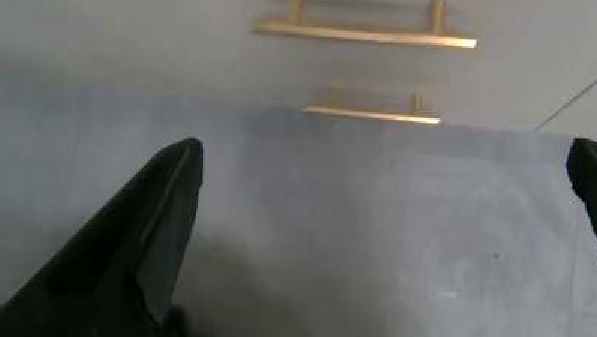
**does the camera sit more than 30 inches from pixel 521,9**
No

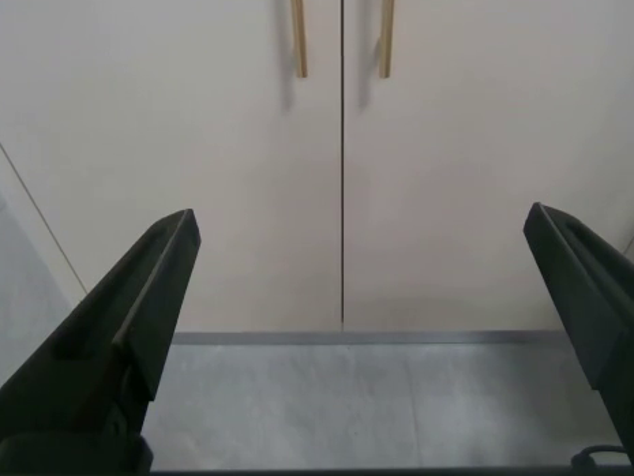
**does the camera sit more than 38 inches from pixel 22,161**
No

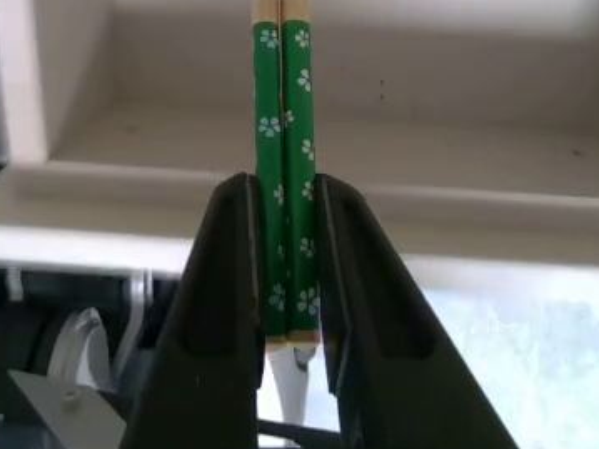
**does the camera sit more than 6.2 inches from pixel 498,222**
Yes

